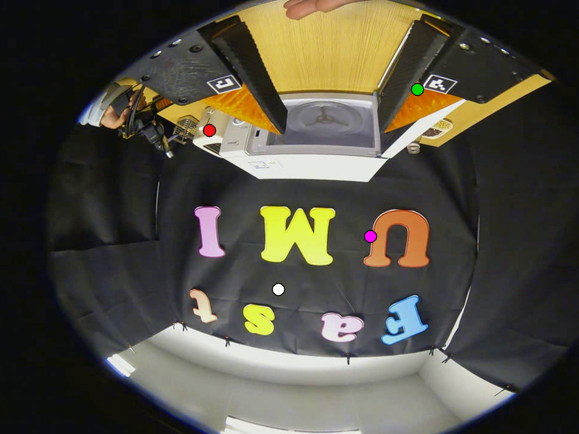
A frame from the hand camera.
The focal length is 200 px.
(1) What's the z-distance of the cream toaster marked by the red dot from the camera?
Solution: The depth is 463 mm.
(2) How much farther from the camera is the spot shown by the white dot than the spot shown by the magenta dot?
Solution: The spot shown by the white dot sits 136 mm further back.
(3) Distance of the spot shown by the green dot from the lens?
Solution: About 62 mm.
